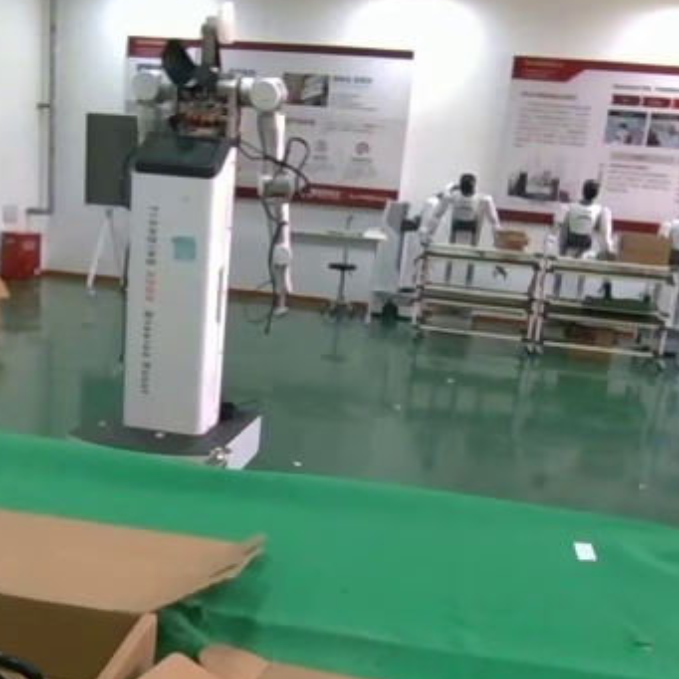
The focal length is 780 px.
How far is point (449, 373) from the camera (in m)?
5.101
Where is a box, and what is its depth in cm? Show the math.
Position in the image: (638, 249)
Endpoints: (619, 246), (670, 252)
Apparent size = √((670 - 619)² + (252 - 246)²) = 51 px
True size ≈ 36.3 cm
Depth = focal length × true size / apparent size = 780 × 36.3 / 51 = 555.2 cm
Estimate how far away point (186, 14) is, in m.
6.378
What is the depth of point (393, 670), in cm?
50.0
